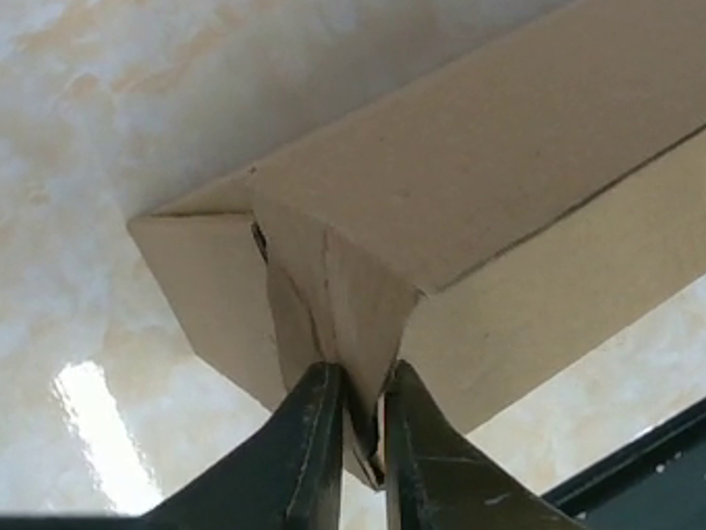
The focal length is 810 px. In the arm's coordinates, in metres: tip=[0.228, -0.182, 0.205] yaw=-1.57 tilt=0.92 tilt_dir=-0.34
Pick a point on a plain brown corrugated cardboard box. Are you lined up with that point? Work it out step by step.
Plain brown corrugated cardboard box: at (484, 223)
Spot straight below the gripper: (189, 322)
Gap right in the picture: about 0.006 m
Gap up in the picture: about 0.028 m
Picture right, in the arm's axes = (cos(yaw), sin(yaw)) = (cos(-1.57), sin(-1.57)) = (0.001, -1.000)
Picture up, in the arm's axes = (-sin(yaw), cos(yaw)) = (1.000, 0.001)
Move = gap right * picture right + gap up * picture up = 0.006 * (0.001, -1.000) + 0.028 * (1.000, 0.001) = (0.028, -0.006) m
Goal = tip + move = (0.228, -0.182) + (0.028, -0.006) = (0.256, -0.188) m
Distance to move = sqrt(0.028^2 + (-0.006)^2) = 0.029 m
Lined up (within 0.02 m)? 0.029 >= 0.02, so no
